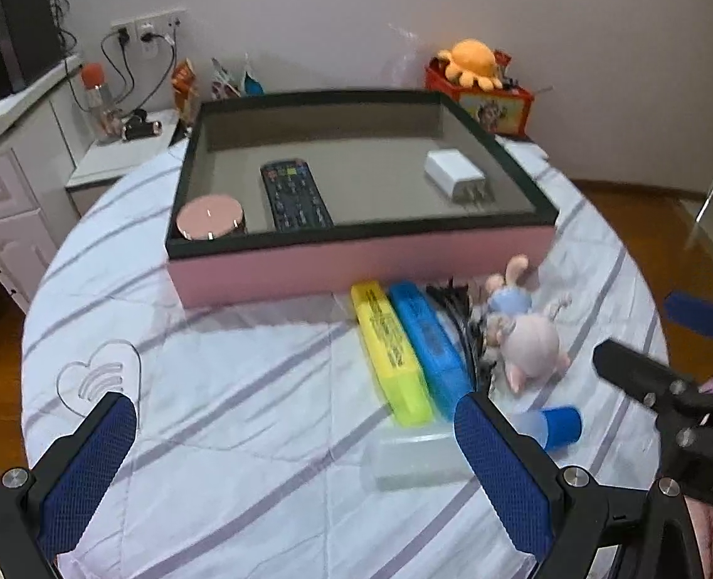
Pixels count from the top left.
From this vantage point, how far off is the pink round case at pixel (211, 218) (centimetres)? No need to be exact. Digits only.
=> 23
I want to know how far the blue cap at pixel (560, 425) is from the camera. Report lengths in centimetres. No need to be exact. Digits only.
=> 19
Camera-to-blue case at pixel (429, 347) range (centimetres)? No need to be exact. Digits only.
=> 23
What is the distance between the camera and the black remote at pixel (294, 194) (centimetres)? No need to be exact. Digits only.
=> 31
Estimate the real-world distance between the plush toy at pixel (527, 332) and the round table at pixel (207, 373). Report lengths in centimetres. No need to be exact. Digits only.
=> 19
